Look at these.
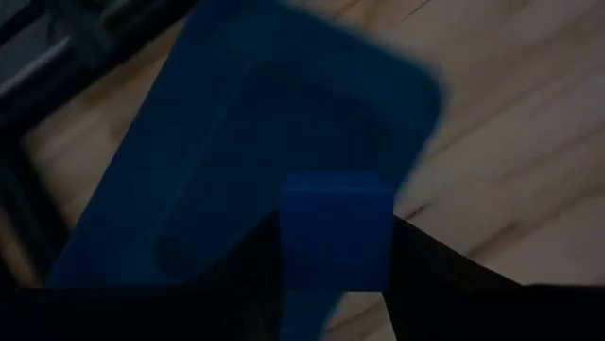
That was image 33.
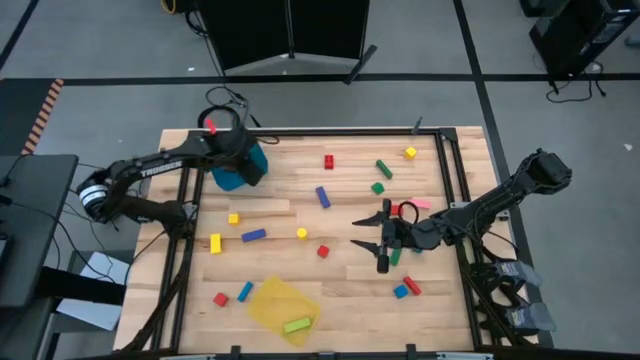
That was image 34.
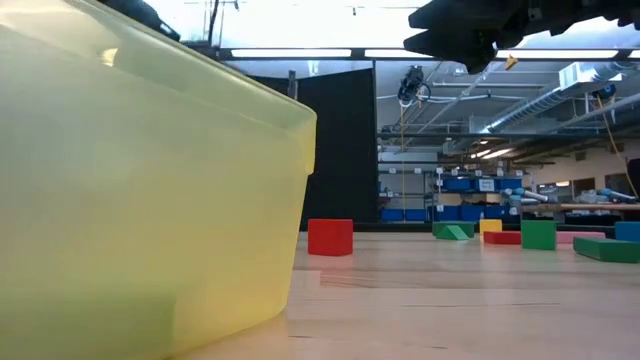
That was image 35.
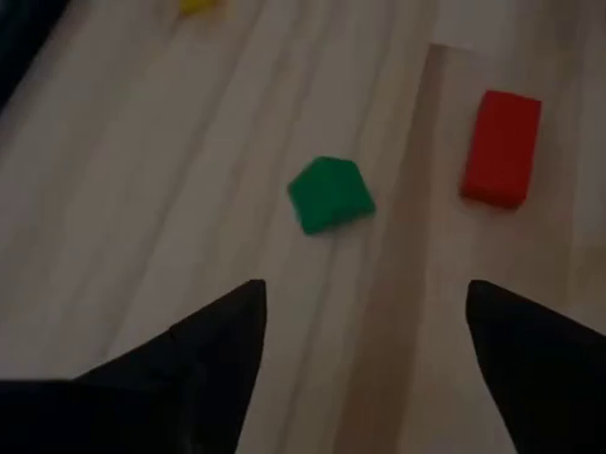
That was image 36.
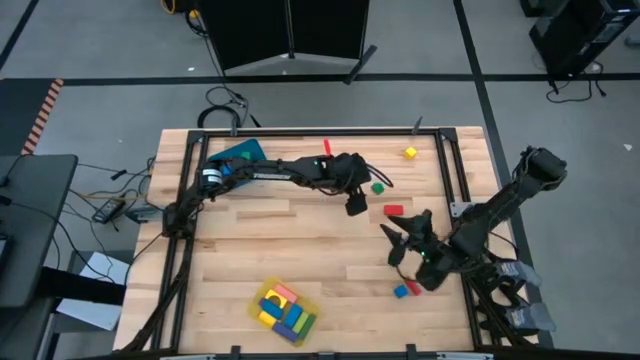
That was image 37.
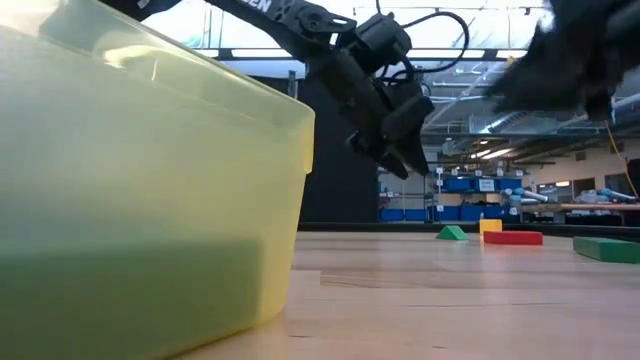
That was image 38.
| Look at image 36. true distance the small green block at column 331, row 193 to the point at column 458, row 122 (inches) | 3.3 |
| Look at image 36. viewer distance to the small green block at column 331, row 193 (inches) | 8.1 |
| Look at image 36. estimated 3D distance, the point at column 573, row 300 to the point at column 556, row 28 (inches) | 6.5 |
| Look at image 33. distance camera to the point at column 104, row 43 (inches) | 7.7 |
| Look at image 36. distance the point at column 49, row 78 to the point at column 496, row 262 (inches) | 11.5 |
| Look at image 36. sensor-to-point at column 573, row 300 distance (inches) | 7.1 |
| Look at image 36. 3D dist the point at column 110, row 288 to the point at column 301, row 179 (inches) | 4.4 |
